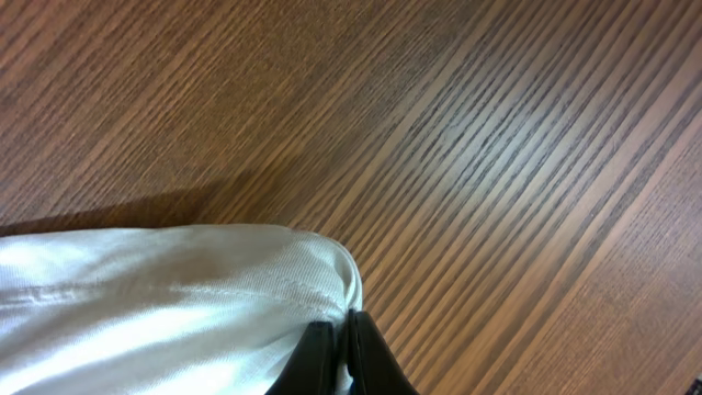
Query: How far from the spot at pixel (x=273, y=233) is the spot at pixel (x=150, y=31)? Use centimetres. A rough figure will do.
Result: About 9 centimetres apart.
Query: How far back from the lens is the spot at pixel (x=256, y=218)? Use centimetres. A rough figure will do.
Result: About 15 centimetres from the camera.
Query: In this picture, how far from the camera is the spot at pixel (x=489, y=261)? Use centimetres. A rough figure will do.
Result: Looks like 18 centimetres.
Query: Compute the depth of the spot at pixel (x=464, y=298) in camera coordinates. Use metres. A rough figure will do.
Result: Around 0.18 metres.
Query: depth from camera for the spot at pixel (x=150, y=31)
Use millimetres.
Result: The depth is 129 millimetres.
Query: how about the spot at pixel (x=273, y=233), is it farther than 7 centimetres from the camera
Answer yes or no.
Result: Yes.
